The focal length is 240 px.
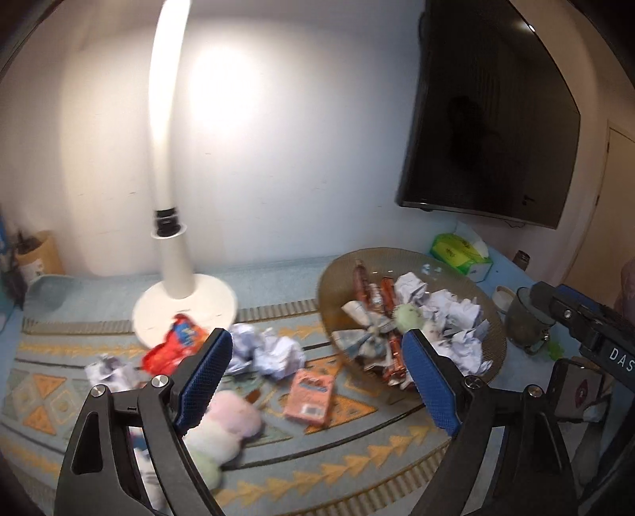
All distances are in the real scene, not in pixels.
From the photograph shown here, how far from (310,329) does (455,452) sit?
299 millimetres

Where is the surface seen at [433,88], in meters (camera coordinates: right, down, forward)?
(0.162, -0.241, 0.238)

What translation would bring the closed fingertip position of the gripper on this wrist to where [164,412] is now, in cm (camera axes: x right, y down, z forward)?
(-4.3, 0.8, -8.0)

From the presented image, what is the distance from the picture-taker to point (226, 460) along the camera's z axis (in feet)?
0.518

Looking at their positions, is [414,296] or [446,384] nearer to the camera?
[446,384]

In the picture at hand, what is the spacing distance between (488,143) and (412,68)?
0.190 meters

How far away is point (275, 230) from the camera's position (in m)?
0.411

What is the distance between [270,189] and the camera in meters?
0.369

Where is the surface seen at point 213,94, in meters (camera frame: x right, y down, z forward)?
(-0.140, -0.236, 0.256)

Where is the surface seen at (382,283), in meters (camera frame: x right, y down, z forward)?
(0.108, 0.030, 0.380)

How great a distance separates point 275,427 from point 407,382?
14.9 cm

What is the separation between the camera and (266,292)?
38.3 centimetres

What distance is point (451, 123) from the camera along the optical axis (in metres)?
0.274

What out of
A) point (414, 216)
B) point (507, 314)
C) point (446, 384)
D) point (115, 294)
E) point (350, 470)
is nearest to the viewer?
point (446, 384)

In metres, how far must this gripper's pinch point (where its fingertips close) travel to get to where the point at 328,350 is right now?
0.191

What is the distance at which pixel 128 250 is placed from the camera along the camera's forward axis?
0.332 meters

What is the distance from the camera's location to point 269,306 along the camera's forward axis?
0.358 meters

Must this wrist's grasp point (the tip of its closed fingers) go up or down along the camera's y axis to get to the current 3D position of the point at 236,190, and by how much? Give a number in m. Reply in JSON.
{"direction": "up", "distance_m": 0.150}

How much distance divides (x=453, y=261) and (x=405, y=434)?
0.411 metres

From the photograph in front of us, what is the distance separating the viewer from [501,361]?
0.691 ft

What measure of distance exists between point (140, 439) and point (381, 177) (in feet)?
1.683

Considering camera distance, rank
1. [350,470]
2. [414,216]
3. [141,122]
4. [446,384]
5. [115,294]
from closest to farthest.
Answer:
[446,384] → [350,470] → [141,122] → [115,294] → [414,216]

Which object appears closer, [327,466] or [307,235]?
[327,466]

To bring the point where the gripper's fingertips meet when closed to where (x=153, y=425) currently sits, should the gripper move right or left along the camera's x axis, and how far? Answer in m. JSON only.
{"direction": "left", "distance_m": 0.044}

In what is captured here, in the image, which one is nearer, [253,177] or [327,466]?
[327,466]

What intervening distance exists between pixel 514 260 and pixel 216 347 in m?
1.049

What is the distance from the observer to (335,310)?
1.012 ft
